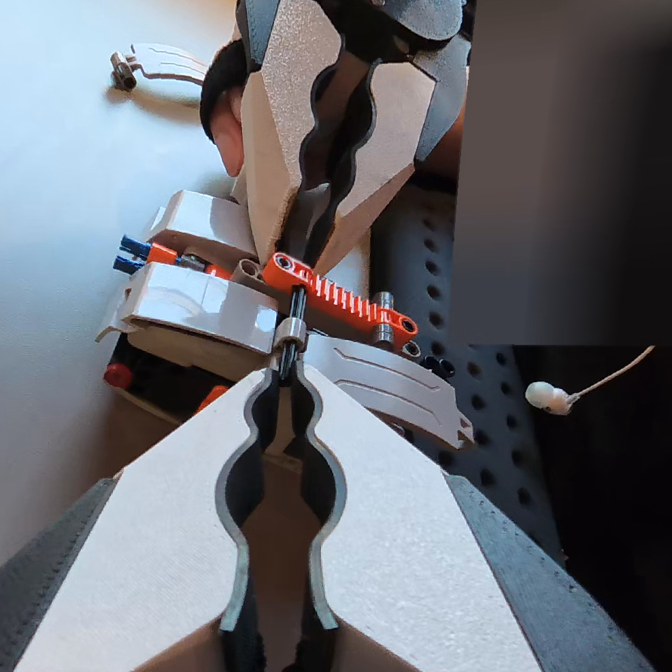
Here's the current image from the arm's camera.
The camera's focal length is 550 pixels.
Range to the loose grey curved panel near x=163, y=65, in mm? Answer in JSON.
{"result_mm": 303}

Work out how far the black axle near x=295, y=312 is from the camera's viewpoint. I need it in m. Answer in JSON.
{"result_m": 0.165}

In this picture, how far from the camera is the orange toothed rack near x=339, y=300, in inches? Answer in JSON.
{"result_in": 7.2}

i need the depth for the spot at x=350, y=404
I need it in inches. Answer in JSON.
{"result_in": 4.5}

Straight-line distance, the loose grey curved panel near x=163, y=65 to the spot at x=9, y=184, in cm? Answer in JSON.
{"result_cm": 12.4}

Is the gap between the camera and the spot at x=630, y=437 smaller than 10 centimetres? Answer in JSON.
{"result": false}

